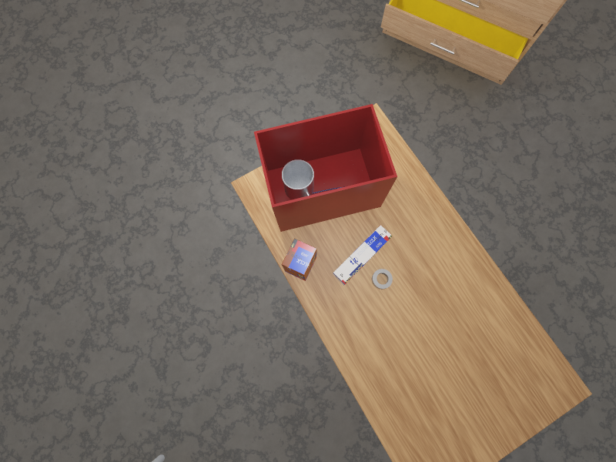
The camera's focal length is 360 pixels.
[request] What's the as-the-crow-flies distance from the mug seen at (298, 179) to the box seen at (362, 255)?
(A) 73.8 centimetres
(B) 29.4 centimetres
(C) 46.6 centimetres
(D) 18.5 centimetres
[reply] B
[request] What's the as-the-crow-flies distance from the point at (379, 227) to the point at (366, 8)?
(A) 113.3 centimetres
(B) 161.4 centimetres
(C) 79.5 centimetres
(D) 229.9 centimetres
[reply] B
[request] What's the as-the-crow-flies distance from the point at (332, 148) to the point at (128, 386)?
(A) 88.6 centimetres
(B) 131.8 centimetres
[reply] B
[request] What's the as-the-crow-flies distance from the point at (546, 249) to the point at (517, 173)?
(A) 18.6 centimetres
(B) 12.9 centimetres
(C) 26.8 centimetres
(D) 38.6 centimetres
[reply] D
[request] Quick sanity check: the mug seen at (298, 179) more than 300 centimetres out from the camera?
(A) Yes
(B) No
[reply] B
[request] i need the depth for the box seen at (362, 255)
(A) 151.7 centimetres
(B) 236.1 centimetres
(C) 97.5 centimetres
[reply] C
[request] Looking at this photo, is the point at (517, 173) farther from the camera than the point at (315, 146)?
(A) No
(B) Yes
[reply] B
